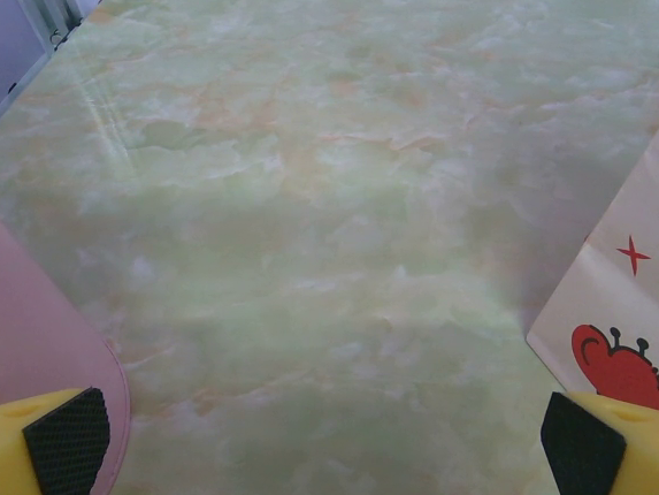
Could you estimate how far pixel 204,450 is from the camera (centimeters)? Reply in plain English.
It's about 15.2 centimetres away.
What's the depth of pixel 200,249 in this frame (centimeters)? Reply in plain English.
It's roughly 20.8 centimetres from the lens.
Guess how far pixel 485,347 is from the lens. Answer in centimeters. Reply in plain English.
Its depth is about 17.3 centimetres.
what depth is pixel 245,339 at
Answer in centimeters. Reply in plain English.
Close to 17.9 centimetres.
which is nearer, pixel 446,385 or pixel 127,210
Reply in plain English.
That would be pixel 446,385.
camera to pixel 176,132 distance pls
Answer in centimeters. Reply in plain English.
26.5 centimetres from the camera.
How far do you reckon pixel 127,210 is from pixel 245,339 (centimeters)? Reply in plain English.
It comes to 10.1 centimetres.
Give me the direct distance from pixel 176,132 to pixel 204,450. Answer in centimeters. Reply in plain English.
It's about 18.4 centimetres.
